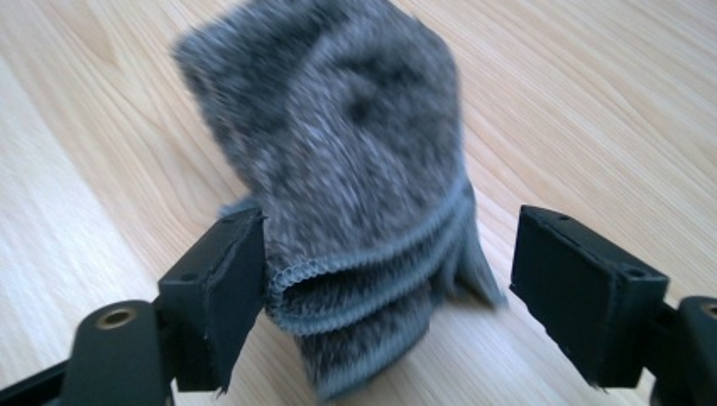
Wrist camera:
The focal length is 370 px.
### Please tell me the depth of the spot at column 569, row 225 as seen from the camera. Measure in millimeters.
The camera is 83 mm from the spot at column 569, row 225.

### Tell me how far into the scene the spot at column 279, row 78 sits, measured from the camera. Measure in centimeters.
It's about 14.6 cm away.

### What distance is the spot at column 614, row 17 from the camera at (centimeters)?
Its depth is about 26.9 cm.

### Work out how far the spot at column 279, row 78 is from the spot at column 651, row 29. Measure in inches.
About 11.3 in.

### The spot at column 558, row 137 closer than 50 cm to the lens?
Yes

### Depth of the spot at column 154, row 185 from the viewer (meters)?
0.156 m from the camera.

